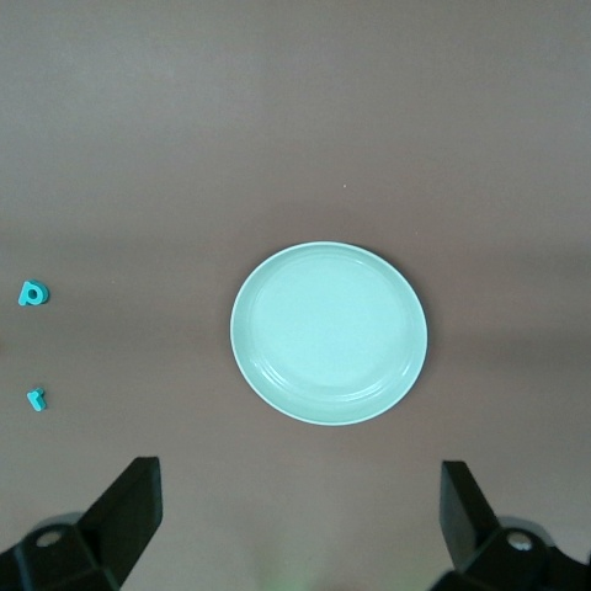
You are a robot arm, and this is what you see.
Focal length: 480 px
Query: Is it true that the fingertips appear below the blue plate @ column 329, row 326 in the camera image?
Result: Yes.
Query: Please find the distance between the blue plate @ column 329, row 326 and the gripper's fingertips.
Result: Estimated at 13.1 in.
